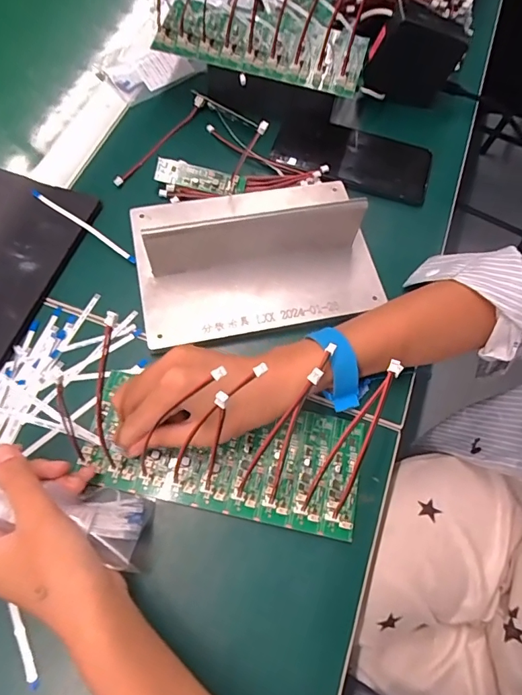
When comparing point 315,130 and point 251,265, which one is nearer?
point 251,265

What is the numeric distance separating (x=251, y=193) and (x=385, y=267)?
14.2 centimetres

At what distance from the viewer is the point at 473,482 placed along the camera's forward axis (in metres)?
0.422

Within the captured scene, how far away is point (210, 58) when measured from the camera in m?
0.412

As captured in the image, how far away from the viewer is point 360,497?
317 mm

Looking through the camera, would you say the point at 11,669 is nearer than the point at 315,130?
Yes

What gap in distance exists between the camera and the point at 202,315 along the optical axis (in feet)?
1.169

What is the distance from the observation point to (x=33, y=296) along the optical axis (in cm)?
35.6

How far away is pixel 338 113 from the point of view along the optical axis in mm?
487

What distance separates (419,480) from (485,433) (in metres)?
0.079

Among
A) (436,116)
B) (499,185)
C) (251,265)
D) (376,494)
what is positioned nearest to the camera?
(376,494)

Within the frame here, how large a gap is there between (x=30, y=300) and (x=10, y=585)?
0.687 feet

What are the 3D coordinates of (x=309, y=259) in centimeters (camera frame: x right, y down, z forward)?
(4.2, -7.7, 38.2)

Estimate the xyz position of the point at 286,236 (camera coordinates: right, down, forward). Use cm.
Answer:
(2.1, -9.0, 35.9)

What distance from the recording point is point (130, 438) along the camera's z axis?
28.9 centimetres

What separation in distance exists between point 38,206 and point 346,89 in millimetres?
299

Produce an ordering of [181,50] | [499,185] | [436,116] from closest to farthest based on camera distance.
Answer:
[181,50], [436,116], [499,185]

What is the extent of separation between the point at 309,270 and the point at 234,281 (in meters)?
0.066

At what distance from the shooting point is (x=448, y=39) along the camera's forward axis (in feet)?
1.347

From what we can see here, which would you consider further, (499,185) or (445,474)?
(499,185)

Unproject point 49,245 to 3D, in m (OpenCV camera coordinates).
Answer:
(-0.180, -0.087, 0.375)

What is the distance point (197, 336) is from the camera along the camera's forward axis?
13.81 inches

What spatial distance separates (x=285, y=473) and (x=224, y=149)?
0.322 m
